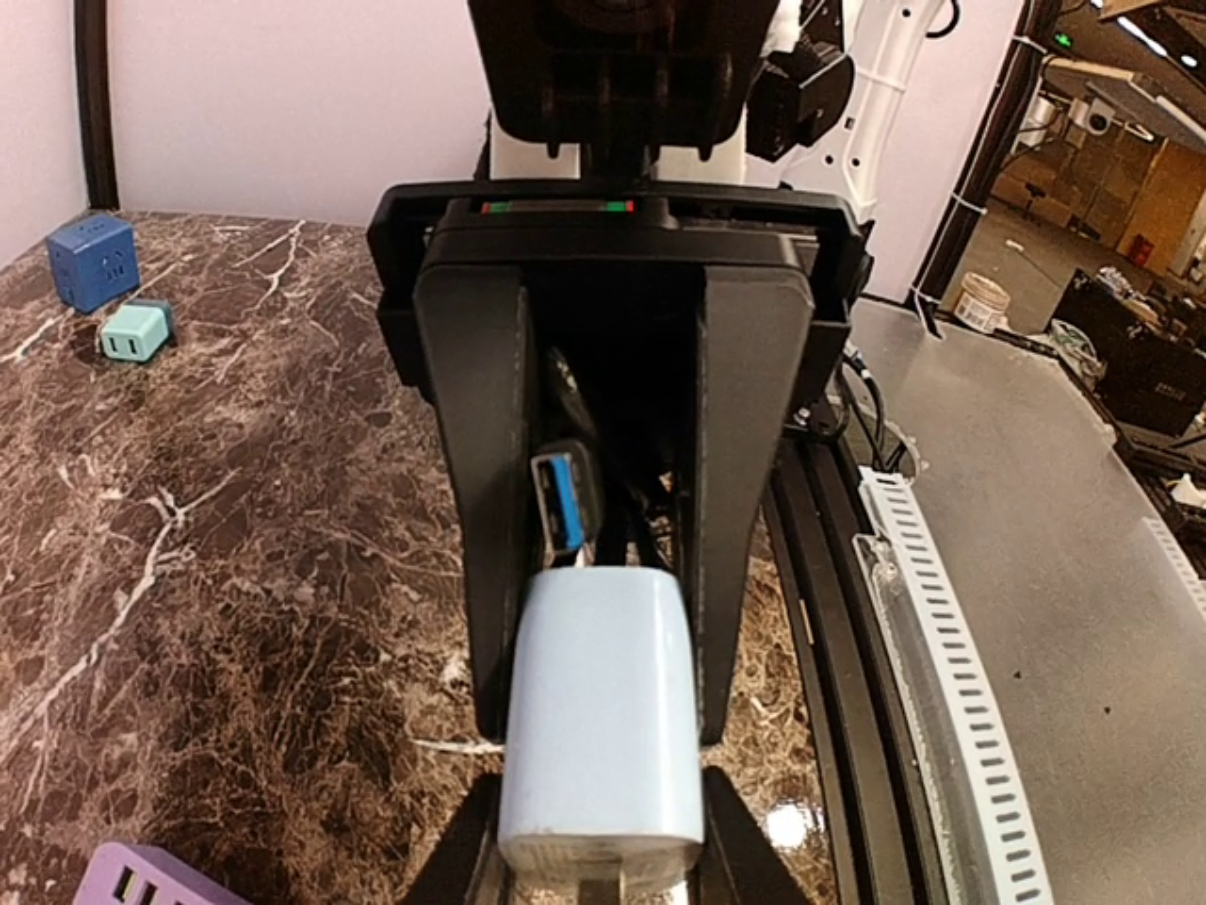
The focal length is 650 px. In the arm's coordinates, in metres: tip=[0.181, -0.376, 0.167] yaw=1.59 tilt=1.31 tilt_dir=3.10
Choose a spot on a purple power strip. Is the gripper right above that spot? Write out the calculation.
Purple power strip: at (136, 875)
Going straight down, the gripper lands at: (603, 798)
Error right in the picture ≈ -0.126 m
Error up in the picture ≈ -0.014 m
Picture right, in the arm's axes = (cos(yaw), sin(yaw)) = (cos(1.59), sin(1.59)) = (-0.019, 1.000)
Picture up, in the arm's axes = (-sin(yaw), cos(yaw)) = (-1.000, -0.019)
Move = error right * picture right + error up * picture up = -0.126 * (-0.019, 1.000) + (-0.014) * (-1.000, -0.019) = (0.016, -0.126) m
Goal = tip + move = (0.181, -0.376) + (0.016, -0.126) = (0.197, -0.502) m
Distance to move = sqrt(0.016^2 + (-0.126)^2) = 0.127 m
Lined up (within 0.02 m)? 0.127 >= 0.02, so no
